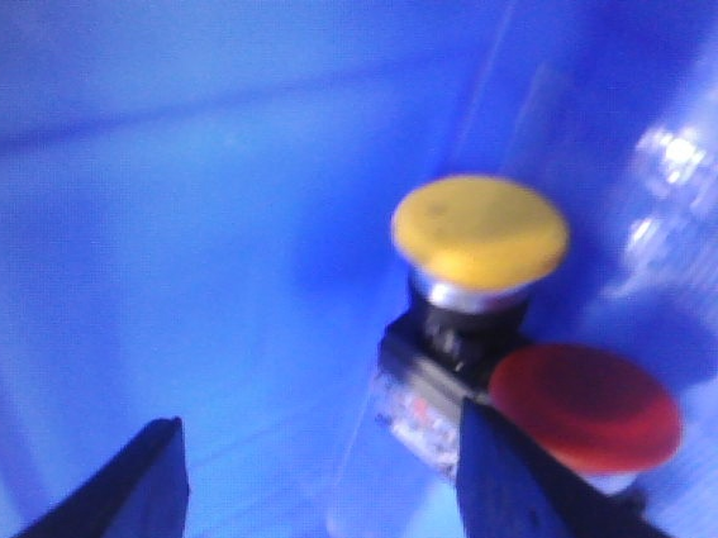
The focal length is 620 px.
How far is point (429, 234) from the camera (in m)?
0.136
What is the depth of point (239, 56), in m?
0.111
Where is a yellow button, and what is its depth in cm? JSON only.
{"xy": [480, 233], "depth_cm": 13.4}
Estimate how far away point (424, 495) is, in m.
0.251
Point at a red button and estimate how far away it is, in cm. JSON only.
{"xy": [593, 408], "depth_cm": 12.9}
